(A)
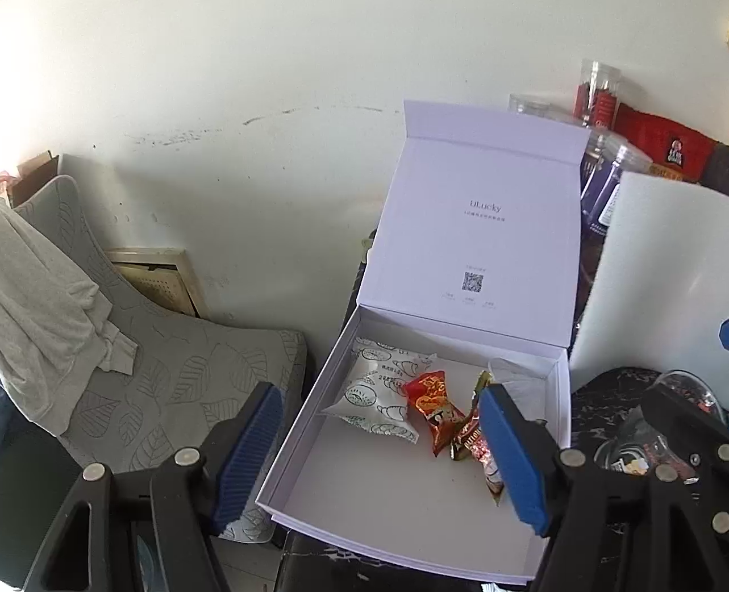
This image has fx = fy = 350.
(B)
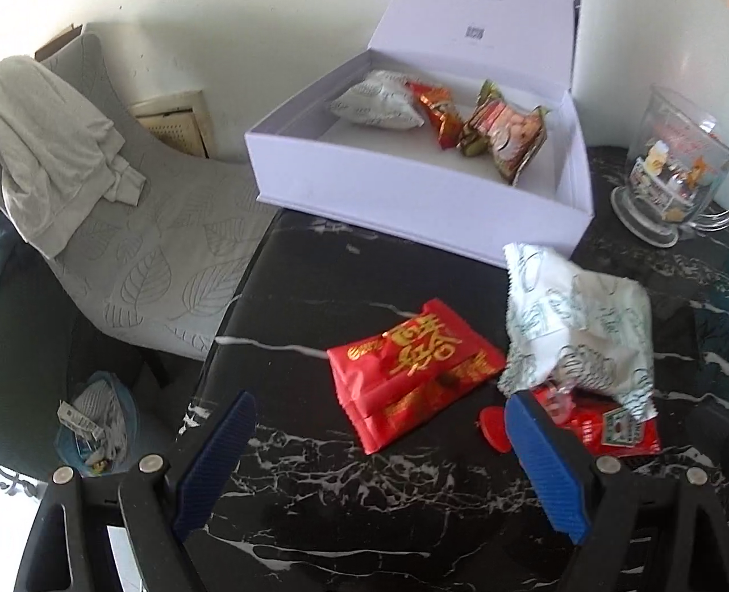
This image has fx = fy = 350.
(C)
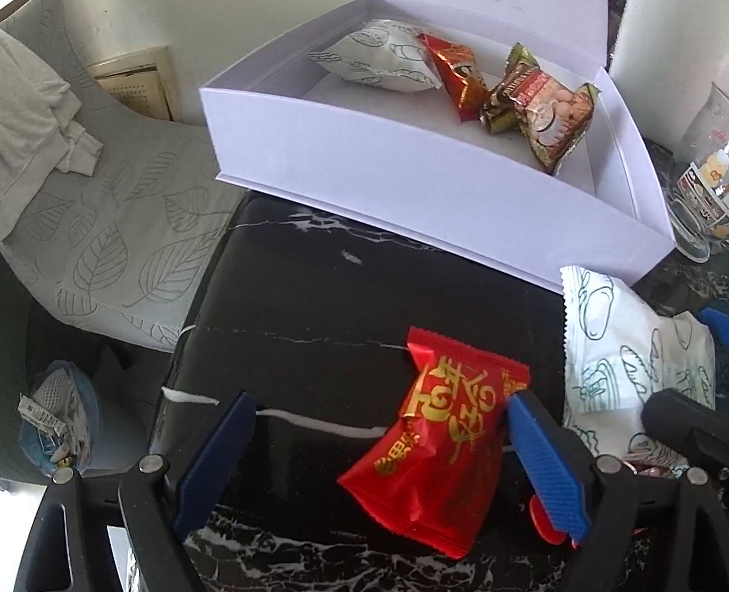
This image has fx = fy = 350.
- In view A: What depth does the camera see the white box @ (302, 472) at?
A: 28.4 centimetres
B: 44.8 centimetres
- A
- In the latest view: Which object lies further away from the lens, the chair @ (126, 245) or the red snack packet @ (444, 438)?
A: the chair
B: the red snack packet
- A
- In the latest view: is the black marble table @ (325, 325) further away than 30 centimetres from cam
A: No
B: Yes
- A
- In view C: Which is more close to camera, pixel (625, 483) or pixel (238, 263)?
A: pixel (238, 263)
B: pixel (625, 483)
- B
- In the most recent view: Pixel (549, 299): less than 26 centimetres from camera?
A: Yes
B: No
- A
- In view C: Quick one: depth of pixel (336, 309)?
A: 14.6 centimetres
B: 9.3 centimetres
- A
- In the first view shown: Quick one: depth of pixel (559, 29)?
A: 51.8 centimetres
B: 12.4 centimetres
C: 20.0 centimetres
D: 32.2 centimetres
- D
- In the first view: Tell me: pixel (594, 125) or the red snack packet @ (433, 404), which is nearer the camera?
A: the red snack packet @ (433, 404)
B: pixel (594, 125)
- A
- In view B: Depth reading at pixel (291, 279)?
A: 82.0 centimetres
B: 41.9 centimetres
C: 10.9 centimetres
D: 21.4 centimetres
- D
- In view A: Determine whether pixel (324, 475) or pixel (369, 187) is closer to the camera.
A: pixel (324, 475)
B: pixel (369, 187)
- A
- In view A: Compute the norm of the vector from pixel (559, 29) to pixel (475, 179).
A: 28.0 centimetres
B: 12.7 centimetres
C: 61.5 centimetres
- A
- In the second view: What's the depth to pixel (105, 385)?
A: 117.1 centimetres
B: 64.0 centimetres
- B
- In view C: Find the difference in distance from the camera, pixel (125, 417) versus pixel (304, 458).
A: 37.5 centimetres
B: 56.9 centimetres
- B
